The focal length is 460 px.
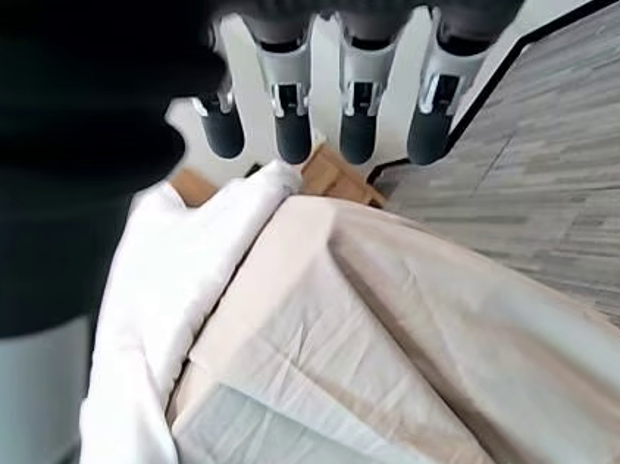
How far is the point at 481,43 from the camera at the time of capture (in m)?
0.111

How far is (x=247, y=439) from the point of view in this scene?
1.277 feet

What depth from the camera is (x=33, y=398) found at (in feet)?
0.223

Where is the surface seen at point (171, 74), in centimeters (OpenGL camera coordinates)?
(-1.8, 2.1, -6.0)

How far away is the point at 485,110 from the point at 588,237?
2.521 feet

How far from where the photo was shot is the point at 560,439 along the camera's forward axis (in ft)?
1.407

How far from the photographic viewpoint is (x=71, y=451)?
0.253 feet

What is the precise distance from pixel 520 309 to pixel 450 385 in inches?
4.11

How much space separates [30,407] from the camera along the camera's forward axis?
0.224ft

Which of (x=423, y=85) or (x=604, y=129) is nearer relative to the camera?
(x=423, y=85)

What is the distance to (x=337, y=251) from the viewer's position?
1.427 ft

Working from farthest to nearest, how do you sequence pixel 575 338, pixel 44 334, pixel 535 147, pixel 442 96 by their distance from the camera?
pixel 535 147, pixel 575 338, pixel 442 96, pixel 44 334

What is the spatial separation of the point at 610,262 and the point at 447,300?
552mm

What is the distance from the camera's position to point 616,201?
89.2 centimetres

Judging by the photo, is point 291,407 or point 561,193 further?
point 561,193

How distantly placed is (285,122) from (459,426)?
336 millimetres

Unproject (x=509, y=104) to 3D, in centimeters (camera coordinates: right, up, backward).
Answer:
(61.0, 39.0, -143.7)

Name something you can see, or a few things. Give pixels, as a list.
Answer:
- bed skirt [442, 328]
